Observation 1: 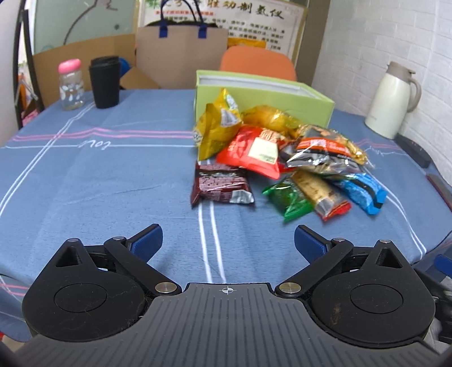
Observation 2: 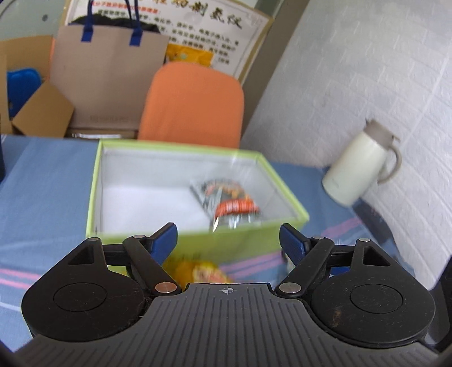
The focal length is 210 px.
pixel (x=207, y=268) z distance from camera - 8 inches
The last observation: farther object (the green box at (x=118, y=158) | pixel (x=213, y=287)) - the green box at (x=118, y=158)
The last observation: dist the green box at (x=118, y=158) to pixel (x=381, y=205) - 28 inches
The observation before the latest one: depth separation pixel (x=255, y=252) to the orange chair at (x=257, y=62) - 24 inches
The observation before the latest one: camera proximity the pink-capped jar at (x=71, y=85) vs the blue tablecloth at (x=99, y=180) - the blue tablecloth
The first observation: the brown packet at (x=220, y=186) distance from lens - 9 inches
